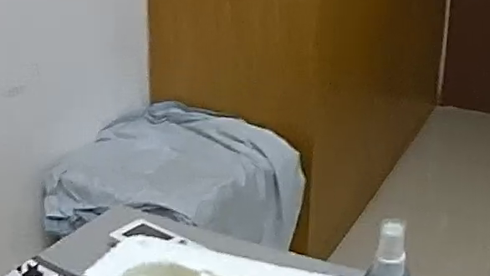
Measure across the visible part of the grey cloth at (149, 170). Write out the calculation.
True size ≈ 68.3 cm
Edges: (56, 165), (303, 180)
Apparent size = √((303 − 56)² + (180 − 165)²) = 247 px
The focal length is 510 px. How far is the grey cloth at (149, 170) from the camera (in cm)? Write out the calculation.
Distance from the camera = focal length × true size / apparent size = 510 × 68.3 / 247 = 141.0 cm
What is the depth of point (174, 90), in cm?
160.8
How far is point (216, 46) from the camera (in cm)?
148.7
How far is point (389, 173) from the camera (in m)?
2.539
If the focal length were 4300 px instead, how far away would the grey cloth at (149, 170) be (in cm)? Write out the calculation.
Distance from the camera = focal length × true size / apparent size = 4300 × 68.3 / 247 = 1189.0 cm
